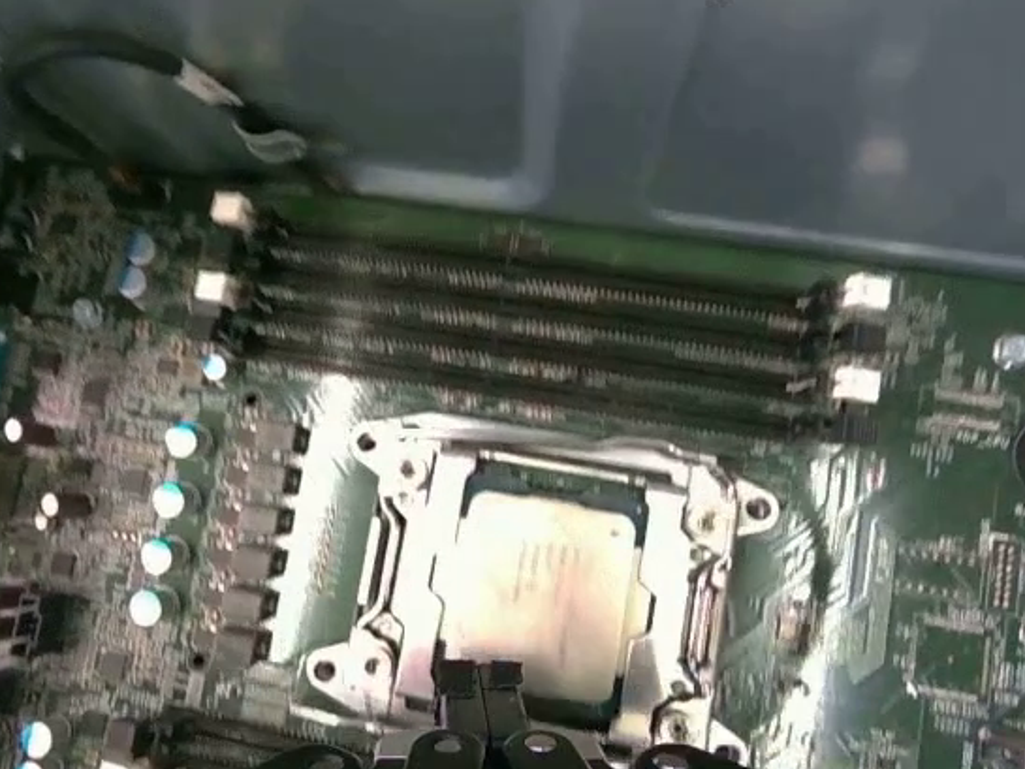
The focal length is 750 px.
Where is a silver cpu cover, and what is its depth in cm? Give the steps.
Pixel: (591, 591)
Edges: (528, 695), (560, 434)
Span in the image = sqrt((560 - 528)^2 + (695 - 434)^2) = 263 px
Actual span: about 6.0 cm
Distance from the camera = focal length * actual span / span in the image = 750 * 6.0 / 263 = 17.1 cm
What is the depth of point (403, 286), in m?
0.189
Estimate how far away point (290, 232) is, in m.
0.193
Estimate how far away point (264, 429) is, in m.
0.185
